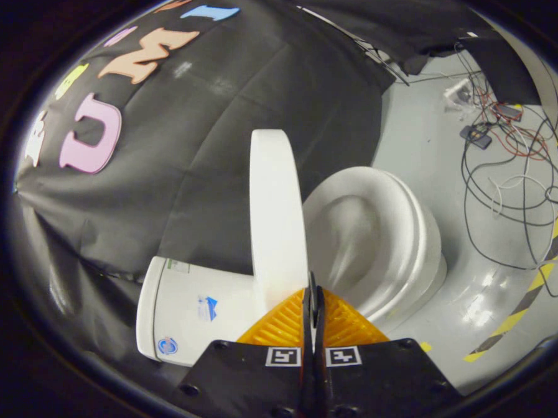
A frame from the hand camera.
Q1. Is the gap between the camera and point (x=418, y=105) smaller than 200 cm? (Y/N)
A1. Y

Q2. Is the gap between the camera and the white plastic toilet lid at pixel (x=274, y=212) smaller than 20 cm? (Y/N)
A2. Y

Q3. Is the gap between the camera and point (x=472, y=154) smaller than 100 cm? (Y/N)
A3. Y

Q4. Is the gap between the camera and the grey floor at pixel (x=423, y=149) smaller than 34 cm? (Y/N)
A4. N

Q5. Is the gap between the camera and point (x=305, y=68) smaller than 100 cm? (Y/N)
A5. Y

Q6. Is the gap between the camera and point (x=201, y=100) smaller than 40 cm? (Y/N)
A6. N

